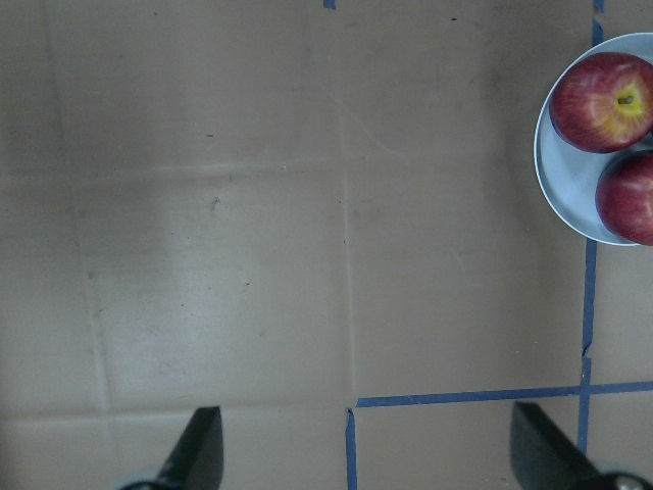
The point at (424,466) — depth? Report lengths in cm. Leave out the unit.
48.0
So is the point at (544,157) further from the camera than 20 cm, would you say?
Yes.
What's the camera depth reading for the point at (272,305)? Report lengths in cm. Leave out the unit.
45.0
Measure the point at (348,288) to the point at (402,398), straight line. Report lengths in cm. Leave out the unit.
12.4
Find out if the point at (402,398) is farther than 31 cm from the camera
Yes.
